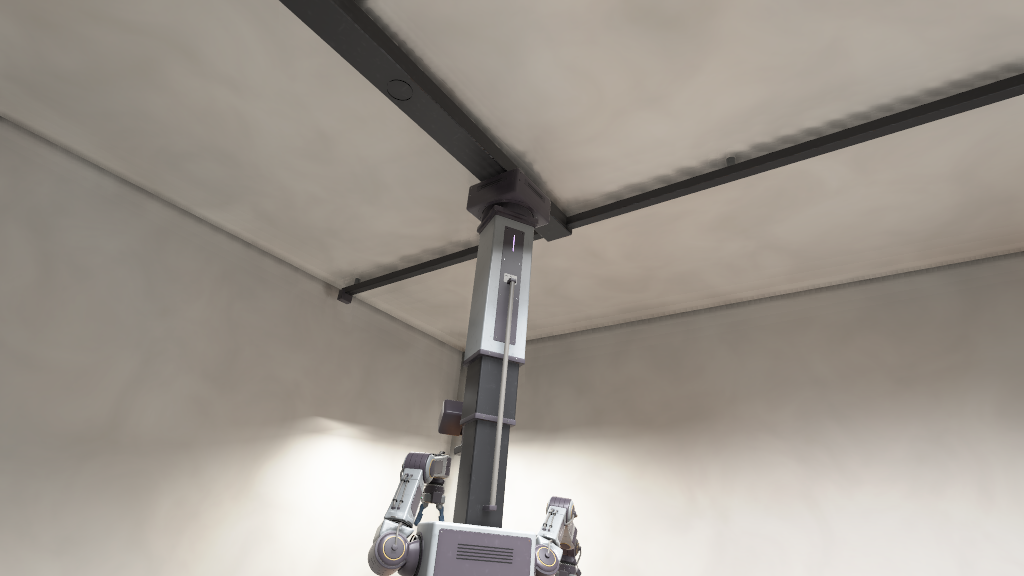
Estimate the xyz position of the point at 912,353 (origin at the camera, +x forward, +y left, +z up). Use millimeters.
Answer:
(2302, -1729, -283)

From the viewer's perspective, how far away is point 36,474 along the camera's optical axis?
1867 mm

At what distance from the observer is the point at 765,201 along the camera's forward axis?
207.3 centimetres

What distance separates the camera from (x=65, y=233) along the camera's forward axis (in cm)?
207.7

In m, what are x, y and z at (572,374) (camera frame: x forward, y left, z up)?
(3.262, -0.370, -0.529)

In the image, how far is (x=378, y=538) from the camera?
1371mm

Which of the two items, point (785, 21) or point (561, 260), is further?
point (561, 260)

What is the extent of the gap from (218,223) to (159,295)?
17.21 inches

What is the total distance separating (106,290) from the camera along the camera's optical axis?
215.0 centimetres

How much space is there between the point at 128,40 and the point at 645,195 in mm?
1765

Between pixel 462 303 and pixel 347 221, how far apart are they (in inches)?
36.46

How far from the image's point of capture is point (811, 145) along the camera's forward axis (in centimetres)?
170.2

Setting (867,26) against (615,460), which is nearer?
(867,26)

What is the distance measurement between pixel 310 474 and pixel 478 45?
2226 millimetres

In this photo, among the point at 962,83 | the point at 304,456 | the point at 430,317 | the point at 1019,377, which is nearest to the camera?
the point at 962,83

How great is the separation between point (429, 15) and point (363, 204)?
101.6 cm

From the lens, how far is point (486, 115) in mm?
1787

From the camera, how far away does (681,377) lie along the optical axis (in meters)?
2.855

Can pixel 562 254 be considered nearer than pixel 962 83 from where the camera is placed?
No

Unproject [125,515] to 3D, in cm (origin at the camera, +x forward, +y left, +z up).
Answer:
(205.1, 148.7, -87.5)

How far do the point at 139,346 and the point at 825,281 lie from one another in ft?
10.143

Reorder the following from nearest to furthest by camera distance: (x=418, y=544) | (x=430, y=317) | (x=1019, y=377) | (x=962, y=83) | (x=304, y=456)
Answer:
(x=418, y=544) < (x=962, y=83) < (x=1019, y=377) < (x=304, y=456) < (x=430, y=317)

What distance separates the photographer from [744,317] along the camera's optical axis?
2.792 meters
